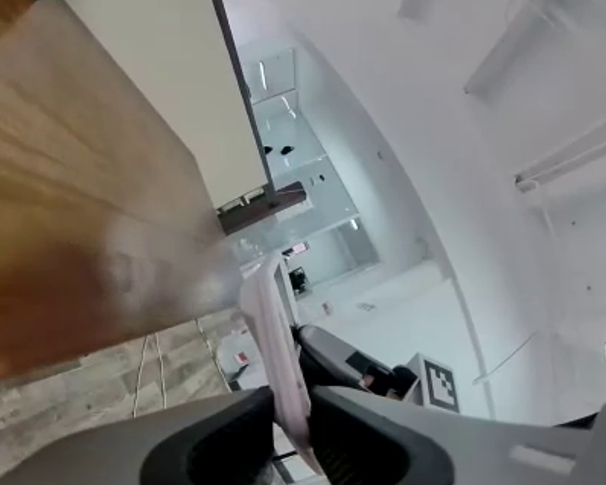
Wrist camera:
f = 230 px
spatial distance the surface at (399, 304) to the surface at (250, 232) ... 9.2 ft
camera range to the surface at (250, 232) ... 13.0 ft
the calculator @ (268, 322) z-depth ... 0.4 ft
nearer of the surface at (491, 162) and the surface at (191, 241) ... The surface at (191, 241)
camera-to-surface at (361, 92) distance ... 7.5 ft
